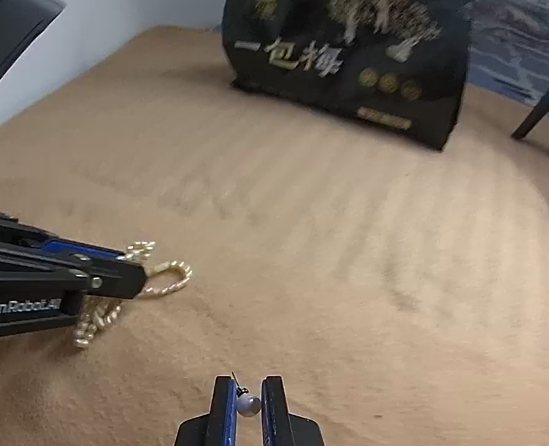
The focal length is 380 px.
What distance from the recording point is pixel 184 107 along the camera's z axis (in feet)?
1.167

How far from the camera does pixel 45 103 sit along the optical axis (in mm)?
402

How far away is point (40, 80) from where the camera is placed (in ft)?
1.385

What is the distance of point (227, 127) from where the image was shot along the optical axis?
322 mm

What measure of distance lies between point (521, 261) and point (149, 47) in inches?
21.23

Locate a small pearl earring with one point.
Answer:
(248, 405)

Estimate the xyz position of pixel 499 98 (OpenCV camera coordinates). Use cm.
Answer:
(29.0, -17.4, 41.2)

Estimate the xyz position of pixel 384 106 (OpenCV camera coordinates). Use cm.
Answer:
(9.4, -10.2, 30.5)

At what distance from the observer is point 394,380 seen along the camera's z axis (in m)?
0.155

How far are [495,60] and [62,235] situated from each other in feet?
2.560

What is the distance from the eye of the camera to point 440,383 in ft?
0.501

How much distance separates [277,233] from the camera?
0.226 meters

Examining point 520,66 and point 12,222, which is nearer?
point 12,222

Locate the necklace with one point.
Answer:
(167, 279)

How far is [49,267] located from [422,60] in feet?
0.960

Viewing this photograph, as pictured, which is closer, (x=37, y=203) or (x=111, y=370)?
(x=111, y=370)

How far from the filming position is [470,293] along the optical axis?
0.191 metres

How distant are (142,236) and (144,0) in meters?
0.507

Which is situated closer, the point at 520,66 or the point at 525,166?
the point at 525,166
